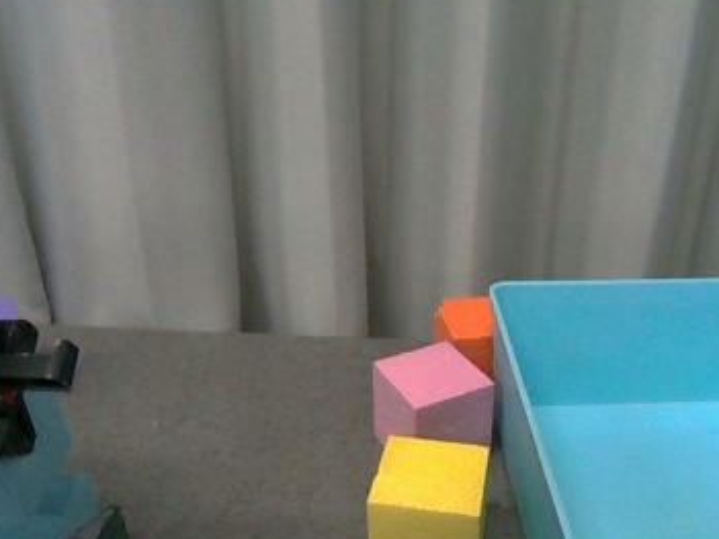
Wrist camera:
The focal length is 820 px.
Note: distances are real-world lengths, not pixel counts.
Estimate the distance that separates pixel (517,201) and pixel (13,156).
~0.413 metres
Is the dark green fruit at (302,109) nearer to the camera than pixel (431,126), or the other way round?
Not in frame
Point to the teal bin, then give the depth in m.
(707,523), 0.474 metres
